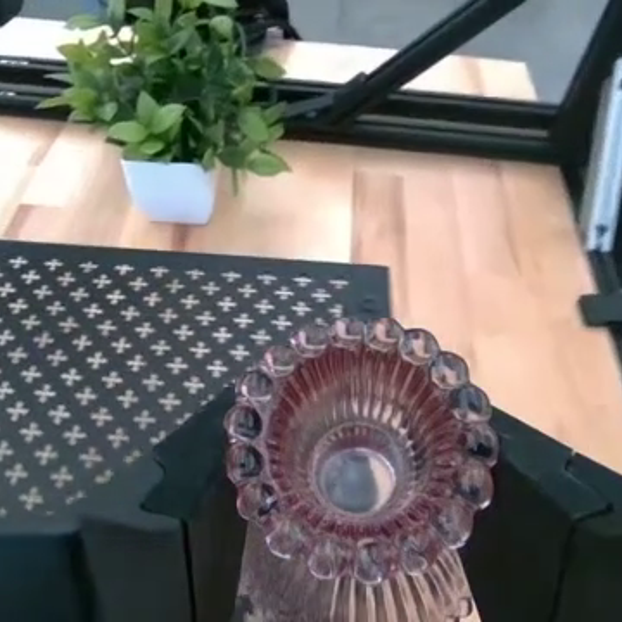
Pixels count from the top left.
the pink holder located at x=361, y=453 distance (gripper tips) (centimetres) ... 2.0
